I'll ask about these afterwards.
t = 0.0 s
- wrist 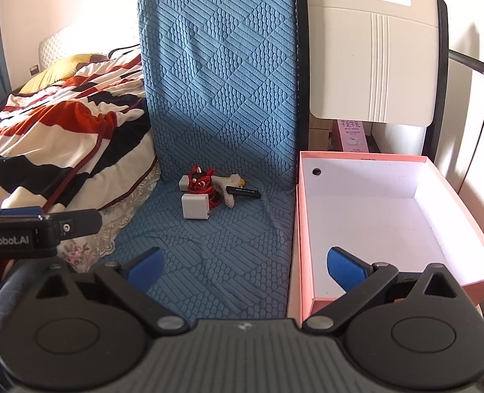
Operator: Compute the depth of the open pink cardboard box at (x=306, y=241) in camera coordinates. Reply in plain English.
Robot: Its depth is about 12.7 in.
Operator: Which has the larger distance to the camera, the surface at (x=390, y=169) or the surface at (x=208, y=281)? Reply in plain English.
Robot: The farther one is the surface at (x=390, y=169).
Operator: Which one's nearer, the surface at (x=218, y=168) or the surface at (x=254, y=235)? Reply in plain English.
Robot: Going with the surface at (x=254, y=235).
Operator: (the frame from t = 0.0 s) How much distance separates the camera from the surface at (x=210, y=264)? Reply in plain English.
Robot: It's about 16.8 in away.
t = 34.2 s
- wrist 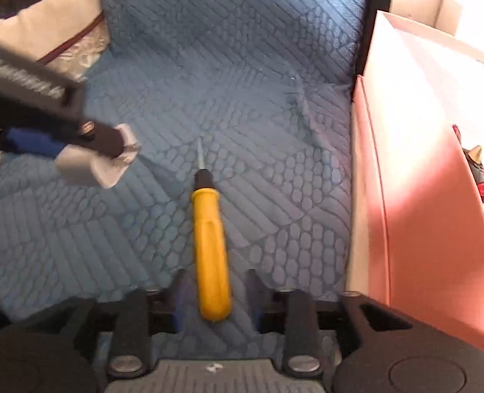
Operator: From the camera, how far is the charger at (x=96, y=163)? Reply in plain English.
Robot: The charger at (x=96, y=163) sits about 6.5 in away.
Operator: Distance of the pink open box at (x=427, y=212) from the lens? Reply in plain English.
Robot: Its depth is about 5.2 in.
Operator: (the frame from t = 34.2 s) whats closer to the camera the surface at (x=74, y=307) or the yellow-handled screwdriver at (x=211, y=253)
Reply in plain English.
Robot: Pretty sure it's the surface at (x=74, y=307).
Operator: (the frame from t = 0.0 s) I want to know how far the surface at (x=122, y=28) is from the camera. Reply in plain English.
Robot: The surface at (x=122, y=28) sits about 48.5 in away.
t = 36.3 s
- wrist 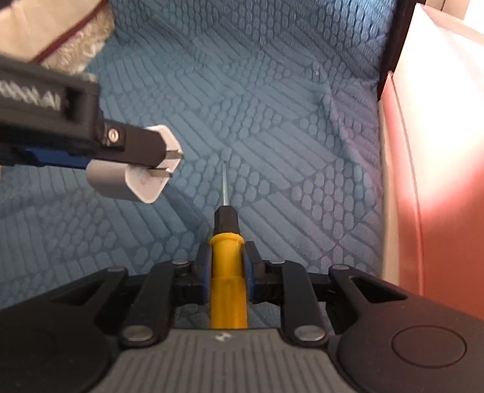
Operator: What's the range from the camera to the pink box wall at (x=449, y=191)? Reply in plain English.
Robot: Somewhere near 5.5 in.
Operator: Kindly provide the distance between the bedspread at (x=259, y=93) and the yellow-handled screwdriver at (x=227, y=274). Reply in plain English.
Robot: Roughly 8.4 in in a straight line.
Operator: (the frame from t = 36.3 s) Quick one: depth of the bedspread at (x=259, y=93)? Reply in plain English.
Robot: The camera is 11.0 in from the bedspread at (x=259, y=93).
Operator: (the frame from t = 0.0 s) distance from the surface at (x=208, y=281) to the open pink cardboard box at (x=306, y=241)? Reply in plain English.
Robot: About 6.8 in apart.
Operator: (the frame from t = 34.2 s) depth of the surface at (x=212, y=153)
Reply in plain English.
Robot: It's about 10.4 in away.
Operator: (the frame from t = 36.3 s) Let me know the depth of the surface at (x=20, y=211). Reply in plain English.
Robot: Its depth is about 7.9 in.
